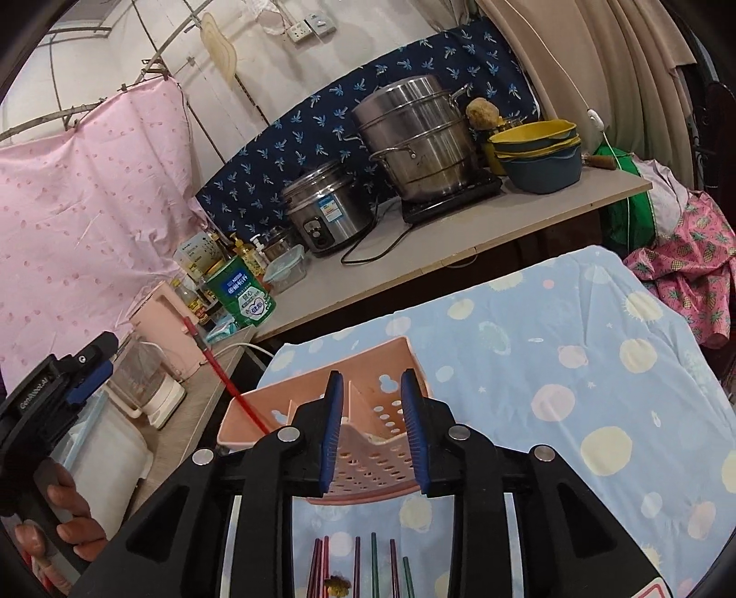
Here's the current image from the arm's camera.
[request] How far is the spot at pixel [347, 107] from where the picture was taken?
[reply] 0.834 meters
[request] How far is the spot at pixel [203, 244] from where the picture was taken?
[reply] 1.094 meters
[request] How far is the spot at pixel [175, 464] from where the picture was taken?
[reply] 0.377 meters
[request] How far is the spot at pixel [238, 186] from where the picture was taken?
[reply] 1.047 meters
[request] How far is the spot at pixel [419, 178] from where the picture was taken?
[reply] 0.657 meters
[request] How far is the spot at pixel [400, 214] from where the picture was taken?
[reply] 0.887 meters
